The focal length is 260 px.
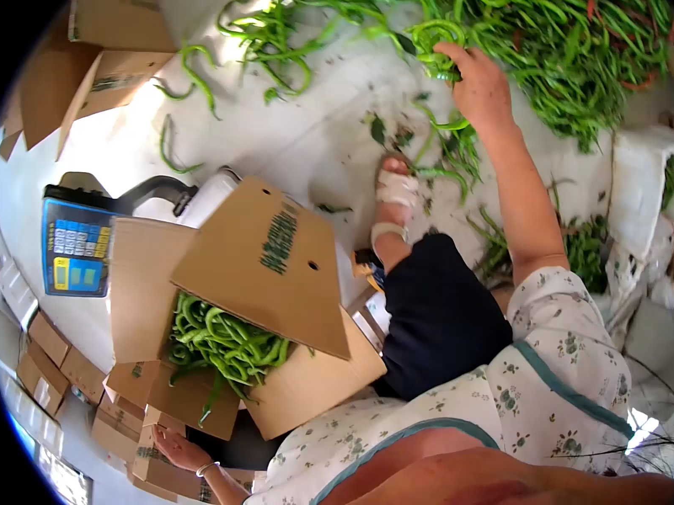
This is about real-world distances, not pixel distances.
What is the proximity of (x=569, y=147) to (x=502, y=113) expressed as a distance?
574 millimetres

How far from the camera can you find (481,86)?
0.203m

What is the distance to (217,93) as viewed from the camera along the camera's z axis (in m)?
0.421

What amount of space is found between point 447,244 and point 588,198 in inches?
30.51

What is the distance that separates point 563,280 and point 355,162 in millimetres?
448

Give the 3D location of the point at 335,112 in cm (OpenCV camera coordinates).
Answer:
(-1.0, -28.5, 47.2)

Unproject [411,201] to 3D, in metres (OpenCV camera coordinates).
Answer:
(0.157, -0.110, 0.527)

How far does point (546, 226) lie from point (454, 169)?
0.335 meters

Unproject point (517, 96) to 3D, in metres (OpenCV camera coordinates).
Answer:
(0.417, -0.384, 0.421)

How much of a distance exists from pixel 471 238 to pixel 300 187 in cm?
46.0

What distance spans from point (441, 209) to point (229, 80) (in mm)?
567

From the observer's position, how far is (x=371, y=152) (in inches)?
20.09

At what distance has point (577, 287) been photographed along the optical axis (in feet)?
0.545

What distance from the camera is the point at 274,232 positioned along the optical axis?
33.6 cm

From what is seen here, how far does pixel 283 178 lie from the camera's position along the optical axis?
0.526m

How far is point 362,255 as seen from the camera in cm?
62.6

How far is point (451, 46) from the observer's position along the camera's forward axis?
20.5 centimetres

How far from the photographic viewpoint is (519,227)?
26.0 centimetres
